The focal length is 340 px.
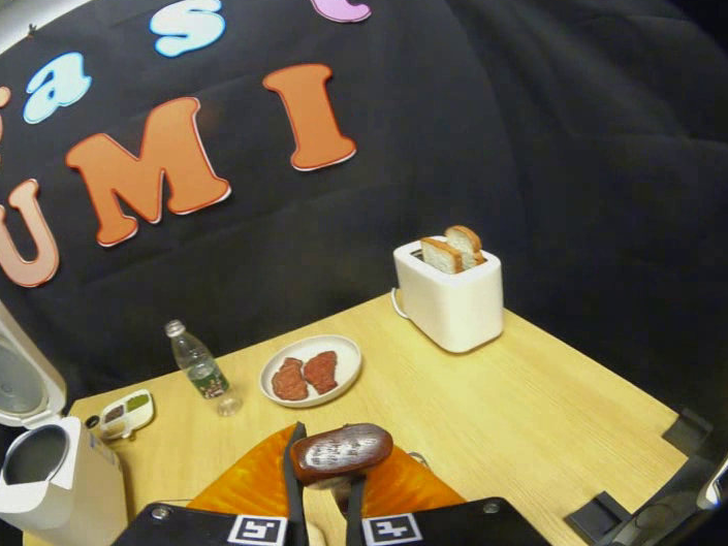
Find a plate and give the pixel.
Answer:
[310, 368]

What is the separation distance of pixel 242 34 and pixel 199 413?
0.987m

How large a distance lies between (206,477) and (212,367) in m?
0.216

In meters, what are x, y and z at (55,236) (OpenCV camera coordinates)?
(-0.777, -0.114, 0.561)

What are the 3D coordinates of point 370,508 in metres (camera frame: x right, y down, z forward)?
(0.005, 0.081, 0.077)

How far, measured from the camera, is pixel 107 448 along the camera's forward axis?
1.193 feet

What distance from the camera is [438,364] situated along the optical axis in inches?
20.97

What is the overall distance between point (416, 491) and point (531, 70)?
950mm

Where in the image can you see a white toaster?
[450, 299]

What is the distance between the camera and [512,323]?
573mm

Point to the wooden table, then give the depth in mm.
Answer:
(535,418), 360 mm

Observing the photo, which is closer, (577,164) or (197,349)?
(197,349)

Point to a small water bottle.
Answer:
(199,366)

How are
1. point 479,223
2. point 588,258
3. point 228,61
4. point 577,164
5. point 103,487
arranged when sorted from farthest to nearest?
point 479,223
point 588,258
point 577,164
point 228,61
point 103,487

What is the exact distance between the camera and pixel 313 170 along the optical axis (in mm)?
741

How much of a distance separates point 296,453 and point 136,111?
0.840m

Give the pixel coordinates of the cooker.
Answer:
(55, 486)

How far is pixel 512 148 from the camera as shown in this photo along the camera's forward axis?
2.685ft

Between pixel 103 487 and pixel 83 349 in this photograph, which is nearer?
pixel 103 487

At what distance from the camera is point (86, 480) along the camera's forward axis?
23.0cm

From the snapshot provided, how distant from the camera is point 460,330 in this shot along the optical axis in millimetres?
509

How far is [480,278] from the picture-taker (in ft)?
1.569

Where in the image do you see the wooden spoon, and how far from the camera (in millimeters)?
[341, 450], 96 millimeters
